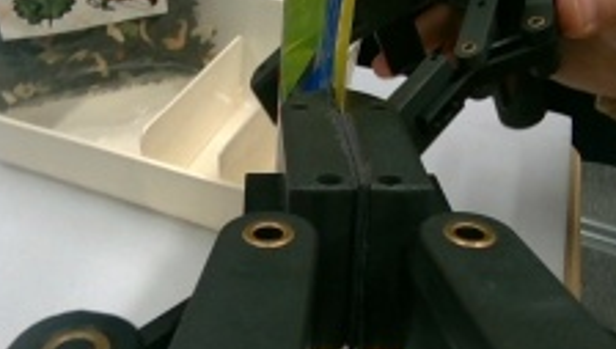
- Depth order question: does the spot at (243,344) come after the spot at (587,75) going away from the camera?
- No.
- Ranking the spot at (281,278) and the spot at (180,259) by distance from the camera, which comes out farther?
- The spot at (180,259).
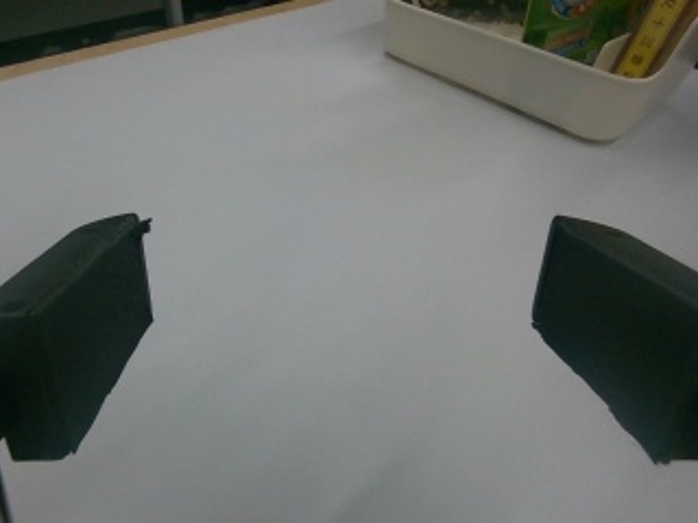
- Depth order question: does the spot at (269,173) come after the spot at (103,234) going away from the camera?
- Yes.
- Ranking the spot at (411,469) and the spot at (675,31) by distance from the camera, which comes out farther?
- The spot at (675,31).
